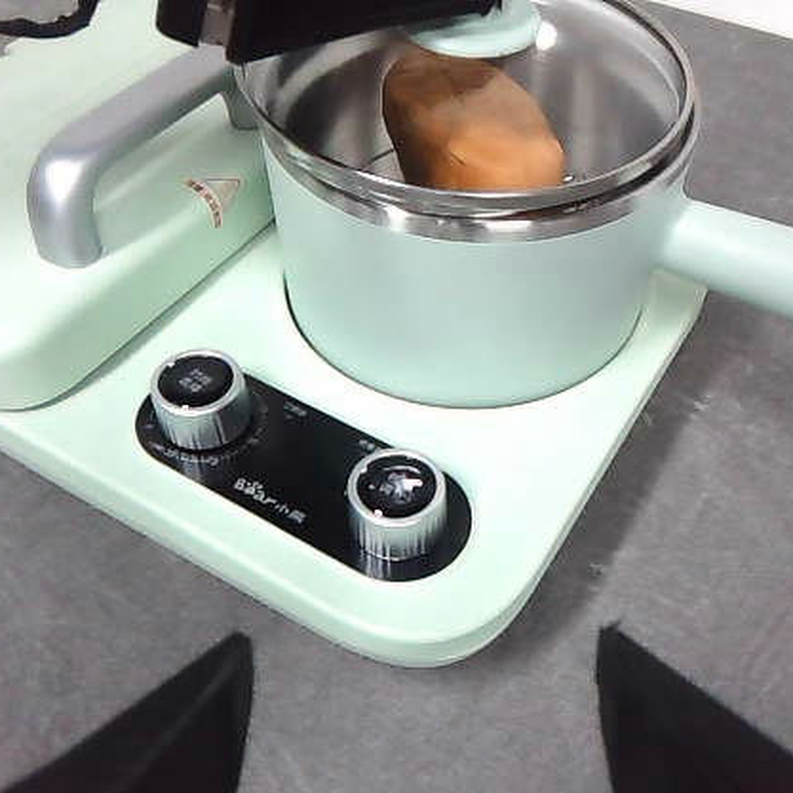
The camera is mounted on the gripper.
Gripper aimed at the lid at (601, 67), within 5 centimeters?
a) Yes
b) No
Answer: b
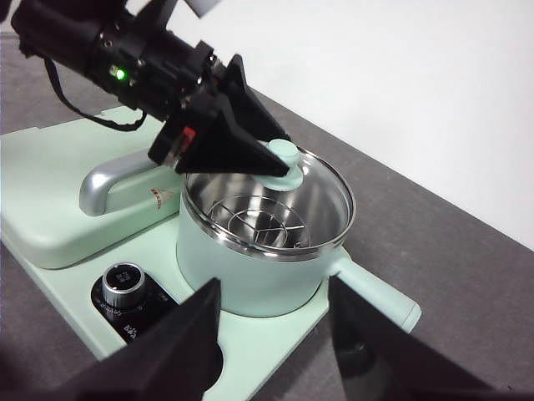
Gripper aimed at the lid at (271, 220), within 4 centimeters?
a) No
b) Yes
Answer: a
